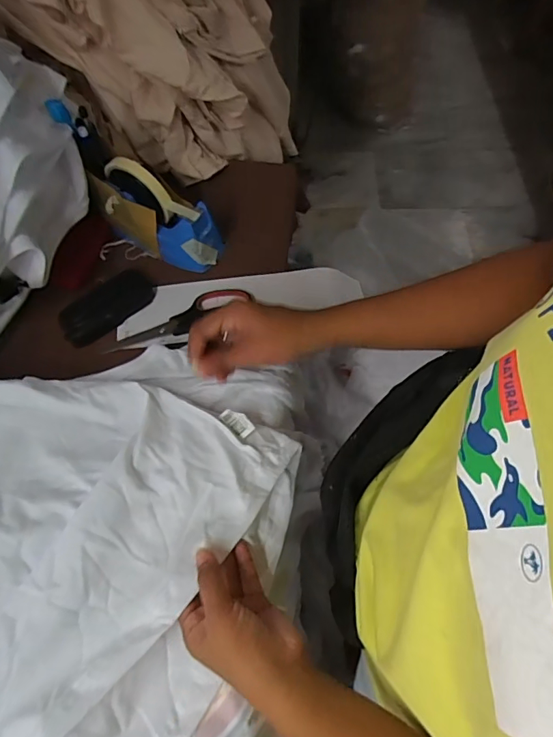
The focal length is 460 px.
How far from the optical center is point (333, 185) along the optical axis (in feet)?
5.332

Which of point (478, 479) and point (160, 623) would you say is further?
point (160, 623)

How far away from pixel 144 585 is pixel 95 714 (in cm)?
9.0

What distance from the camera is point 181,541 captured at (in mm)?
396

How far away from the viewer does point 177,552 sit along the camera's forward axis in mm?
391

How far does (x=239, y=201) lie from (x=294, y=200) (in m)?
0.090

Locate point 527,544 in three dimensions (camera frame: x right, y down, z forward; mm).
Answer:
(100, 70, 183)

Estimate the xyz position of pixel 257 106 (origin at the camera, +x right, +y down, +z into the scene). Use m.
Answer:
(-0.027, -0.360, 0.634)

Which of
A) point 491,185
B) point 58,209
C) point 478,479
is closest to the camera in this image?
point 478,479

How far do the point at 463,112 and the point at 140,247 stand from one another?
1670 millimetres

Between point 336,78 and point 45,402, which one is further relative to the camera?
point 336,78

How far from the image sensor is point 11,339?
533 millimetres

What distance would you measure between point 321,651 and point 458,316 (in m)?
0.595

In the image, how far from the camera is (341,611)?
0.366m

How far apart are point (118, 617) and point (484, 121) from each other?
2.010 meters

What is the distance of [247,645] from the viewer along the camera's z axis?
0.317 m

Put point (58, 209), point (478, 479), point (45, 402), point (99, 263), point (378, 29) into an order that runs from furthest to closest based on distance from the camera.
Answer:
point (378, 29), point (99, 263), point (58, 209), point (45, 402), point (478, 479)

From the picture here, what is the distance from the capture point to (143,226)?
54.6 cm

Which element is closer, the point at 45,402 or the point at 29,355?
the point at 45,402

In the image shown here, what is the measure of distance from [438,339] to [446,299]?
35 millimetres

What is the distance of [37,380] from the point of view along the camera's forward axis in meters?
0.444

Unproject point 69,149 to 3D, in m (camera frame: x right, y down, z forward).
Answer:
(-0.226, -0.239, 0.503)

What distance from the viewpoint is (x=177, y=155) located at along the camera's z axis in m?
0.598
